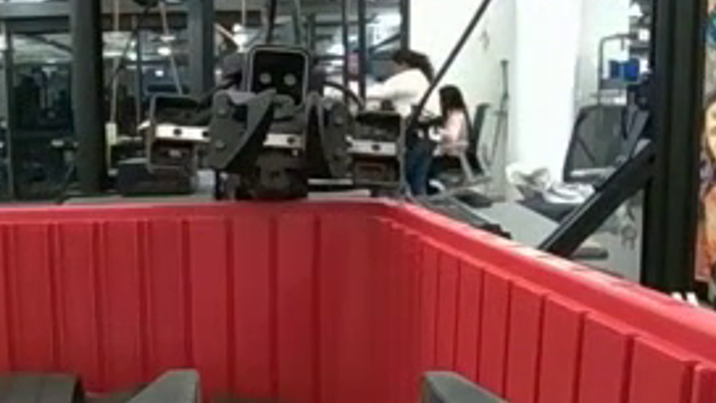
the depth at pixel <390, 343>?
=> I'd say 556 millimeters.
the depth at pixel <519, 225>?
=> I'd say 1442 millimeters.
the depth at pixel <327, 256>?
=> I'd say 593 millimeters.
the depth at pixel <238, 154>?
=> I'd say 564 millimeters.
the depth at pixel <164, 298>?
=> I'd say 579 millimeters.
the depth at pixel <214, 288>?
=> I'd say 585 millimeters.
